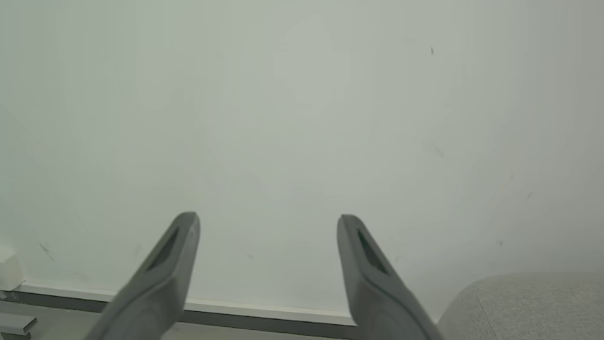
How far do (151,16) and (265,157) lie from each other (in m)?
0.305

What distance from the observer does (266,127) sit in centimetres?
61.1

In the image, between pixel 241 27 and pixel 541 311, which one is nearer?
pixel 541 311

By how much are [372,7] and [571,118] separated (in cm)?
35.0

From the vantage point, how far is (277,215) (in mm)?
663

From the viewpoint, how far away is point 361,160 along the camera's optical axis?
61.4 cm

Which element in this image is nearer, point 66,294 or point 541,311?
point 541,311

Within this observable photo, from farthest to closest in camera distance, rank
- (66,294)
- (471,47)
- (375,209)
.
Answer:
(66,294), (375,209), (471,47)

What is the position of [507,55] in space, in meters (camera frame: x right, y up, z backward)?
(0.303, 0.169, -0.540)

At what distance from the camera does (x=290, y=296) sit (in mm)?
719

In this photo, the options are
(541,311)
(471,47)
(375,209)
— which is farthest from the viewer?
(375,209)

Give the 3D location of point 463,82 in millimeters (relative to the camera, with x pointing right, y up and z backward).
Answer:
(246, 134, -558)

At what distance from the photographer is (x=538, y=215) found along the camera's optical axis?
0.616 m

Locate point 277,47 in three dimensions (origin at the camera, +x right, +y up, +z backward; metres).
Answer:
(-0.040, 0.197, -0.566)

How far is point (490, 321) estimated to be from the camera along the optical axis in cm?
37.0

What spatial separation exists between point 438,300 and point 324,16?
1.822ft

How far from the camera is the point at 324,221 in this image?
0.657m

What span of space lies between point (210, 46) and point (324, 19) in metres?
0.190

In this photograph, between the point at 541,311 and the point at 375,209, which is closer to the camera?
the point at 541,311

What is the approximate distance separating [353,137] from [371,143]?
3.2cm

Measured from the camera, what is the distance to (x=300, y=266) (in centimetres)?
69.5

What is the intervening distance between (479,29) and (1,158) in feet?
3.053

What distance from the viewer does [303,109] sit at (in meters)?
0.595
